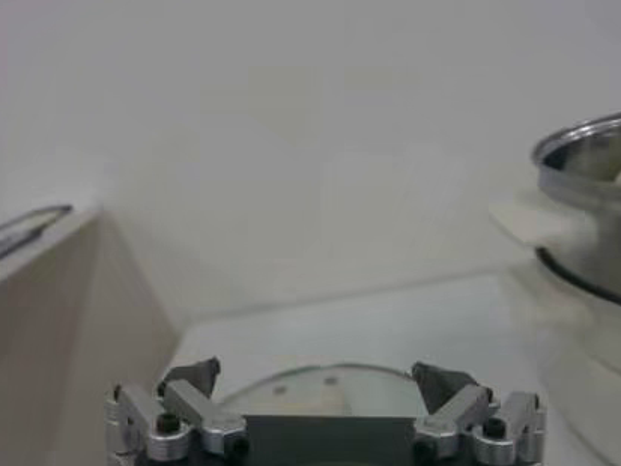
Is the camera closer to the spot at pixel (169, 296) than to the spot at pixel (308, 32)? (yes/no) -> no
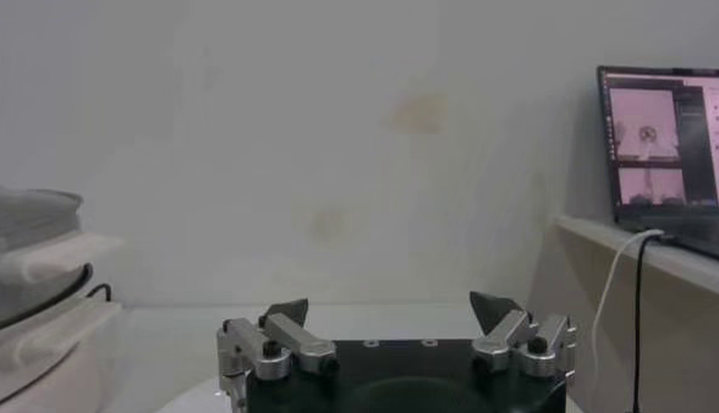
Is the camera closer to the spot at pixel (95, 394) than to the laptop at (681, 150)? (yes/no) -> yes
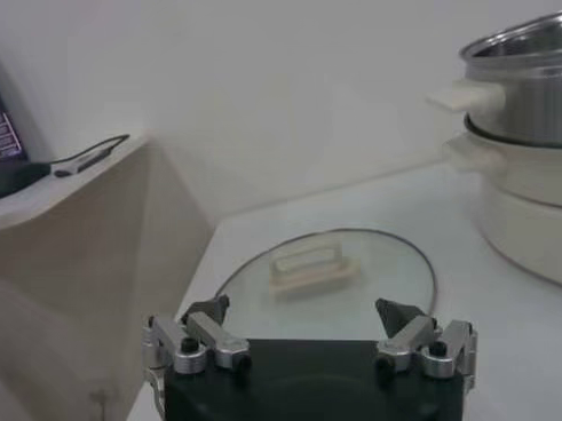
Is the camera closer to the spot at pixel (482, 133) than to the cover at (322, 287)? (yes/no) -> yes
